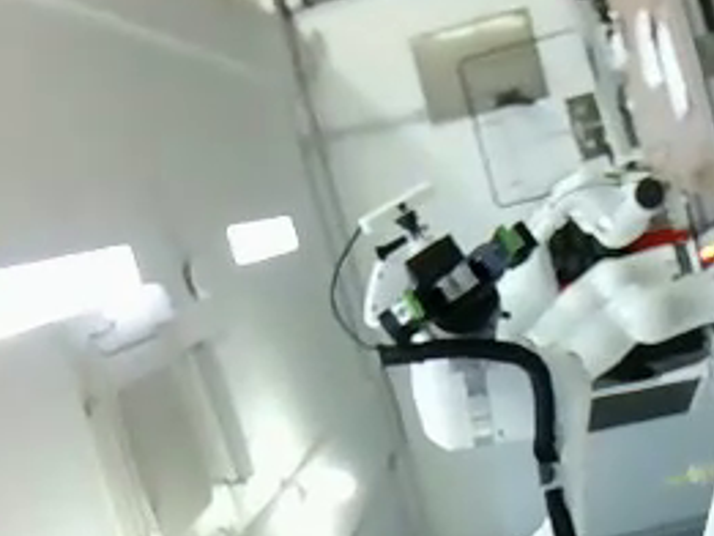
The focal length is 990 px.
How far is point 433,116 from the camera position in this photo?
17.376 ft

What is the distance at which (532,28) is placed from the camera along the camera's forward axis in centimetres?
511.3

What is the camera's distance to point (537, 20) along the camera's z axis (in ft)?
16.78

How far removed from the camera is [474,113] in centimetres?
523.7
